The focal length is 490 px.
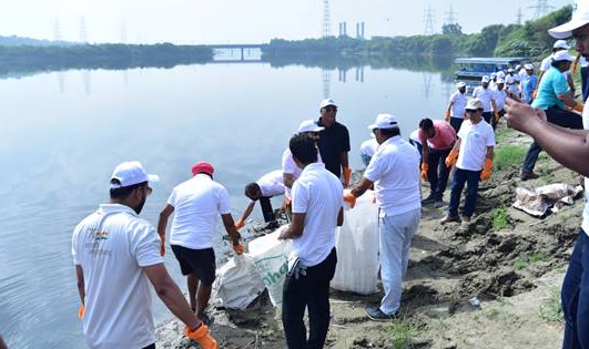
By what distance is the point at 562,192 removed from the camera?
6.38 metres

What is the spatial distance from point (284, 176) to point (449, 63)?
6623 centimetres

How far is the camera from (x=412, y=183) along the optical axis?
4.54 meters

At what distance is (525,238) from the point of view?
18.6 ft

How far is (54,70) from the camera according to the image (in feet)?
218

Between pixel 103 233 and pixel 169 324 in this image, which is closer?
pixel 103 233

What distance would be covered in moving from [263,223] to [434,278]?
4610 millimetres

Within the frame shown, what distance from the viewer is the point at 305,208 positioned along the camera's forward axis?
3633 millimetres

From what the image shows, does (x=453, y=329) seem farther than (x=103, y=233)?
Yes

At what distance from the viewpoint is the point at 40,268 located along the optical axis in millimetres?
7802

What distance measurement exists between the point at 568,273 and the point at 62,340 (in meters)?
5.60

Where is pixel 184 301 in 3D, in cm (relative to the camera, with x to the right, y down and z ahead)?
(-63, 73, 280)

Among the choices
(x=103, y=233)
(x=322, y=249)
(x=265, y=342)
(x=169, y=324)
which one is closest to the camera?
(x=103, y=233)

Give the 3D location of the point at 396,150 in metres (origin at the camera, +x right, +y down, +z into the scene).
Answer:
(0.94, -0.23, 4.48)

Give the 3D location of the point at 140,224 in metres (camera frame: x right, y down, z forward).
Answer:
(-0.87, 0.28, 2.76)

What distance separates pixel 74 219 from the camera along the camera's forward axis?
10.2 m

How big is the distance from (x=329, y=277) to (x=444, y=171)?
508 centimetres

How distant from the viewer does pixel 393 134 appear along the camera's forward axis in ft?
14.9

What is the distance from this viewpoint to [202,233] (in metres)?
4.84

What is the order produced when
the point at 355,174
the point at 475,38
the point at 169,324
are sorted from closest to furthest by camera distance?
the point at 169,324
the point at 355,174
the point at 475,38

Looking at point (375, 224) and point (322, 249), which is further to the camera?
point (375, 224)

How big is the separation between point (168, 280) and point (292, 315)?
130 cm

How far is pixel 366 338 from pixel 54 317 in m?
4.28
